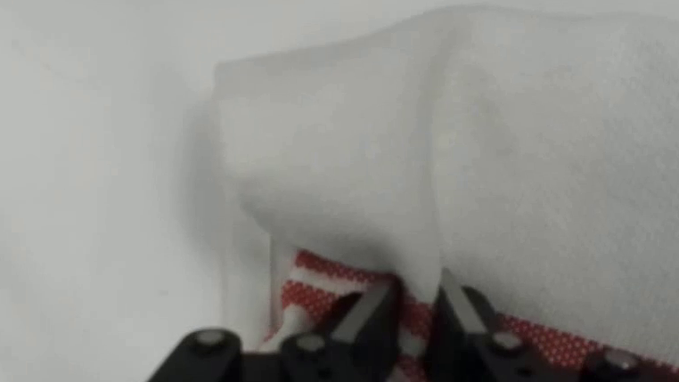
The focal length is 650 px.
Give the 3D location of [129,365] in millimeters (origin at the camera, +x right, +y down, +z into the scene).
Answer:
(-65, 54, 195)

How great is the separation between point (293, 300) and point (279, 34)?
7.2cm

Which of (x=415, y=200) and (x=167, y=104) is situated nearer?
(x=415, y=200)

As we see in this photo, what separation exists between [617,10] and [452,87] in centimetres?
4.4

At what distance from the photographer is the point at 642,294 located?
15.6 cm

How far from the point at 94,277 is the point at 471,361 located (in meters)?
0.119

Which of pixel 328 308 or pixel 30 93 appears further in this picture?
pixel 30 93

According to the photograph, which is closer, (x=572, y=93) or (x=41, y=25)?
(x=572, y=93)

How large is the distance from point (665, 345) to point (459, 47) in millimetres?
84

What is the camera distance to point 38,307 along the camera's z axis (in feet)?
0.651

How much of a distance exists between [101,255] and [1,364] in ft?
0.176

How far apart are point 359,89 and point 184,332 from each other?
91 mm

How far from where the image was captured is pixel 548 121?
0.158 meters

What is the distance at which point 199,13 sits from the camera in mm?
184

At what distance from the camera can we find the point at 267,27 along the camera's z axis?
0.181 m

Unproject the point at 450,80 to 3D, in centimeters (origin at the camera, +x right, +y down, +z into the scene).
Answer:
(2.6, -2.6, 16.1)

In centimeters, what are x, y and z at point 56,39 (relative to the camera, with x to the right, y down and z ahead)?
(-8.4, -4.5, 19.1)

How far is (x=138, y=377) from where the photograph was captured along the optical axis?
0.195 meters

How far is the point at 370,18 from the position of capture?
176 mm

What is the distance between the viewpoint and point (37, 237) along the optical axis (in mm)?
197

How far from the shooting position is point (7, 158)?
19.6 cm
